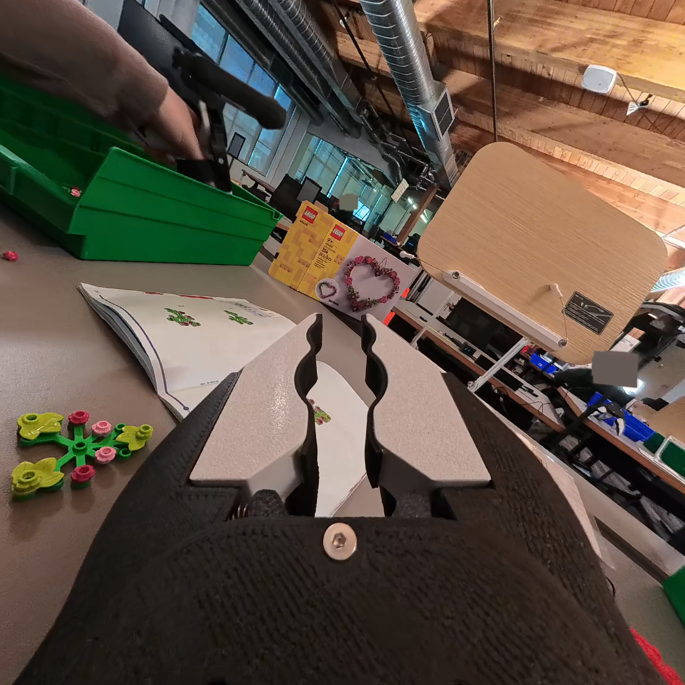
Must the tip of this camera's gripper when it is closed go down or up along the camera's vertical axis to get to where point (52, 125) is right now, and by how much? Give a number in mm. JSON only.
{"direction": "up", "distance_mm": 234}

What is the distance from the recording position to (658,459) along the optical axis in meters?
1.296

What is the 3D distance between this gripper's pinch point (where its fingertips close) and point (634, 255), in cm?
54.9

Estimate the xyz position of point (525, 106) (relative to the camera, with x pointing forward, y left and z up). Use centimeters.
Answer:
(373.3, -237.5, 306.1)

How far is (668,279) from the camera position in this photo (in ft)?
13.908

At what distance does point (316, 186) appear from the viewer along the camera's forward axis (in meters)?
3.698

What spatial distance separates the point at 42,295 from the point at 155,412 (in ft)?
0.409

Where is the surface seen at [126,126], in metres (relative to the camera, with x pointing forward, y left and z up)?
(0.319, 0.240, 0.240)

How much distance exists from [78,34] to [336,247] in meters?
0.349

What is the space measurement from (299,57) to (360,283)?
21.684 feet

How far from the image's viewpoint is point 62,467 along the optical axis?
0.412ft

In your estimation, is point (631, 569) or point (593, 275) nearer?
point (631, 569)

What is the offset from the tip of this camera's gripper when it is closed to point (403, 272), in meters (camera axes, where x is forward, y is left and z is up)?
(0.399, -0.117, 0.121)

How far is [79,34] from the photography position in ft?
0.837

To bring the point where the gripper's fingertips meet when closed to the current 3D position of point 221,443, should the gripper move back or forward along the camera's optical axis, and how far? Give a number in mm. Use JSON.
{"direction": "back", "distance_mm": 81}

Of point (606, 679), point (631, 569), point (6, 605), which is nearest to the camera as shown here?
point (606, 679)

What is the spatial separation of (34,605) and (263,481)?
0.327ft

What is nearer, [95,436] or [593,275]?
[95,436]

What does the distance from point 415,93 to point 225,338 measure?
15.123 ft

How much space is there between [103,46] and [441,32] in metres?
4.393

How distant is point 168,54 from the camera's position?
4.305 m

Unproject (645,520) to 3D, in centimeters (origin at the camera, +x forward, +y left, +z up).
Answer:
(295.0, -311.1, -182.9)

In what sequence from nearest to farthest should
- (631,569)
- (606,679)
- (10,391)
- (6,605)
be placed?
(606,679), (6,605), (10,391), (631,569)

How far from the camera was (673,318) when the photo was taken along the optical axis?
3.973 ft

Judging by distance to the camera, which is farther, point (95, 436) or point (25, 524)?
point (95, 436)

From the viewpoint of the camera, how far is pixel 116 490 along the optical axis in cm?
12.9

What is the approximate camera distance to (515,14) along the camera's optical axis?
2.716m
